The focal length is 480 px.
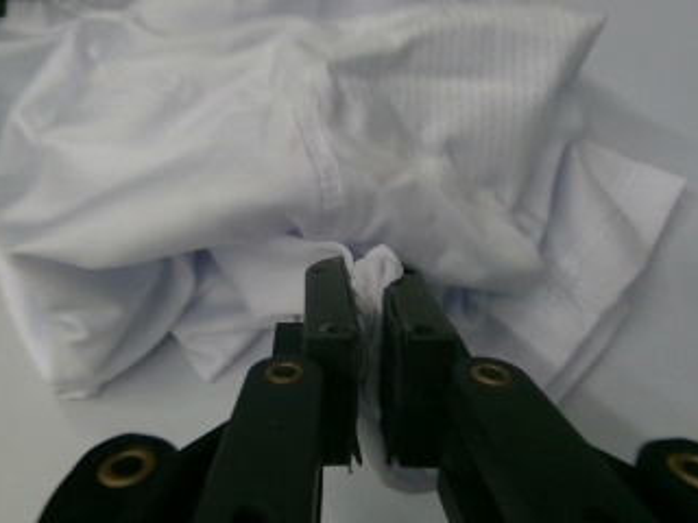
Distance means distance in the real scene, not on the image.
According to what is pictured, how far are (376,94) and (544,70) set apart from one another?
3.4 centimetres

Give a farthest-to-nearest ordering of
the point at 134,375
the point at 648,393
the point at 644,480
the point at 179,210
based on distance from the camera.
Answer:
1. the point at 134,375
2. the point at 648,393
3. the point at 179,210
4. the point at 644,480

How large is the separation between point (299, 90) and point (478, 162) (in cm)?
3.8

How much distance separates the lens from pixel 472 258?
0.310 feet

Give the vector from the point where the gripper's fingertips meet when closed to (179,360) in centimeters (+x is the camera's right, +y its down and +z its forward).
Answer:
(-4.9, 2.3, 2.3)

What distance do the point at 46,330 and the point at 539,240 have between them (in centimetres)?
12.1

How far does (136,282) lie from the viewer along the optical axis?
0.104 metres

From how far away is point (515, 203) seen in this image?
10.7 cm

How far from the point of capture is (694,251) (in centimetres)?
13.5

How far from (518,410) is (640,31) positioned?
175mm

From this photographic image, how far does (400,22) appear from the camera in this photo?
9.3cm

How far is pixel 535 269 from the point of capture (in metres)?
0.100

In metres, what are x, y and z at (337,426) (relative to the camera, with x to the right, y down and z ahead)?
(-0.002, 0.026, 0.075)

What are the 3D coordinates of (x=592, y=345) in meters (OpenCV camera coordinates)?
(0.062, 0.021, 0.126)

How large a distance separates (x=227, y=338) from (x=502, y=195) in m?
0.075

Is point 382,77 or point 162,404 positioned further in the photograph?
point 162,404

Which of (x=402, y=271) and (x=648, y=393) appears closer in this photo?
(x=402, y=271)

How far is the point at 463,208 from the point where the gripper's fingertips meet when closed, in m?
0.034

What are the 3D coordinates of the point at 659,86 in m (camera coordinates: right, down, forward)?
(0.103, -0.058, 0.165)

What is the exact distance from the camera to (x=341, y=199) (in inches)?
3.28

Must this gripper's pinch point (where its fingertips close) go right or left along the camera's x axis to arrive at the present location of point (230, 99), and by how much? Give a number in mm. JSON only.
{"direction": "left", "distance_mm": 22}

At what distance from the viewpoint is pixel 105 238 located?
0.277ft

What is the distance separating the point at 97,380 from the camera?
0.137 metres

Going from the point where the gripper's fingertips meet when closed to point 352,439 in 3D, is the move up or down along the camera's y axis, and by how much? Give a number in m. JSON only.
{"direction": "down", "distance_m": 0.022}

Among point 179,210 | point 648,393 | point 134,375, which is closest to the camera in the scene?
point 179,210

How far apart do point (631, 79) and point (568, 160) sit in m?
0.069

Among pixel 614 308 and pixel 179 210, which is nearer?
pixel 179 210
